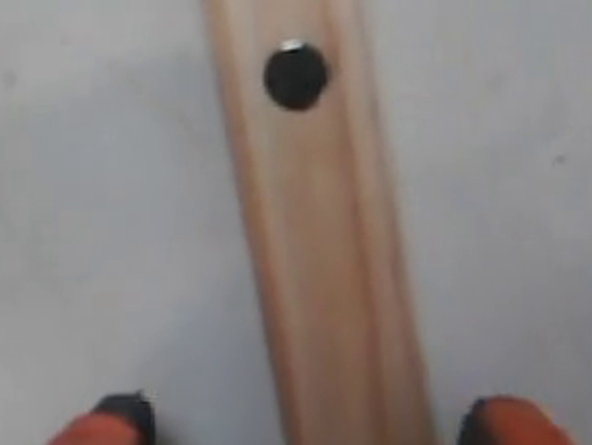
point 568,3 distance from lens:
0.12 m
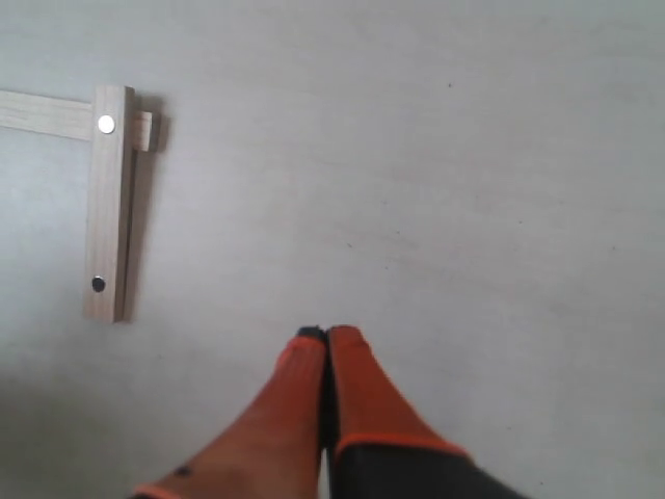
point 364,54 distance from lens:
0.22 m
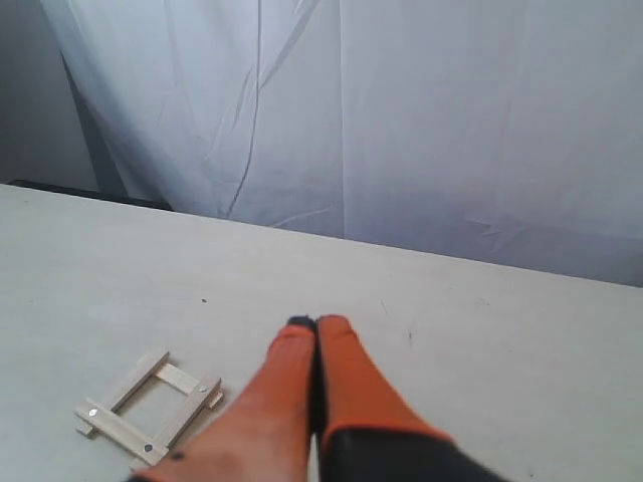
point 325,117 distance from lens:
0.80 m
